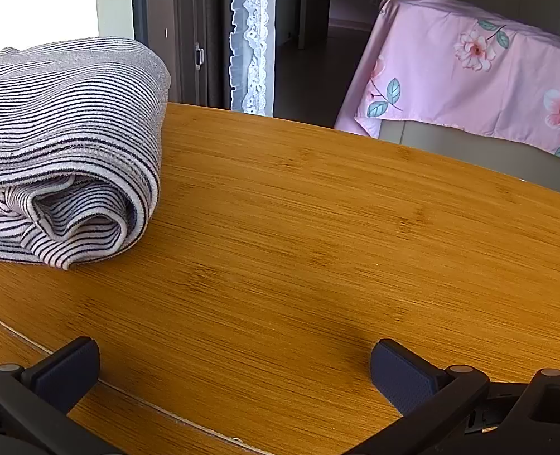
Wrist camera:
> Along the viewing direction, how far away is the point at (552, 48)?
85.8 centimetres
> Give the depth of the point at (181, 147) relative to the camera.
29.3 centimetres
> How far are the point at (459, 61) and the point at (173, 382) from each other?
108.1 centimetres
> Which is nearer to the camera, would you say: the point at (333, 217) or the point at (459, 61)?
the point at (333, 217)
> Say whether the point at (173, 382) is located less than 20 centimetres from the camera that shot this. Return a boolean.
true
